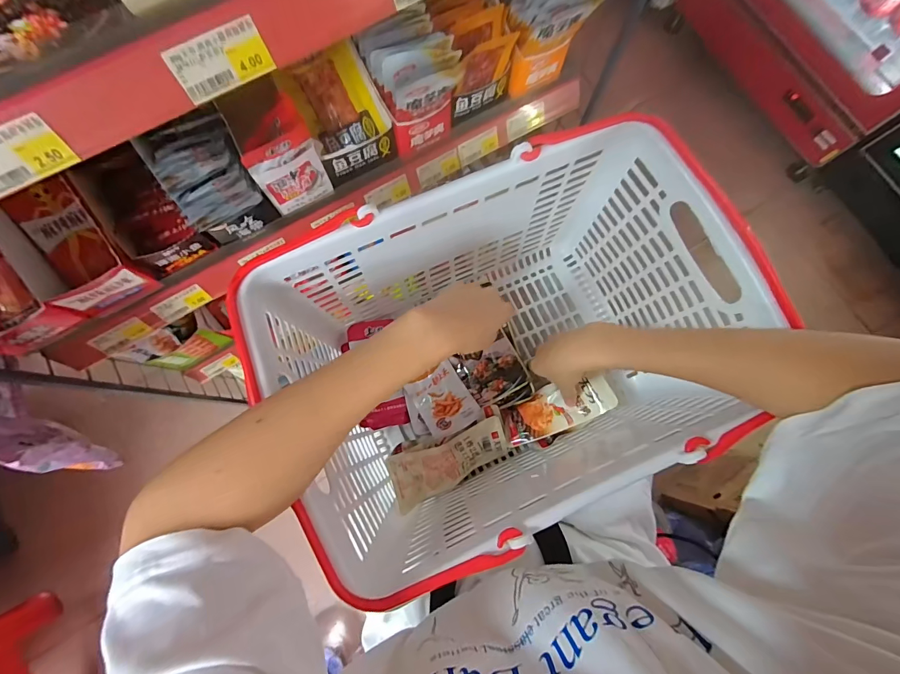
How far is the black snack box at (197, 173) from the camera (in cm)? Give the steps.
Endpoints: (172, 121), (241, 239)
Real span ~ 14.6 cm
Span in the image = sqrt((241 - 172)**2 + (239 - 121)**2) = 137 px
Focal length ~ 400 px
Depth = focal length * real span / span in the image = 400 * 14.6 / 137 = 42.6 cm
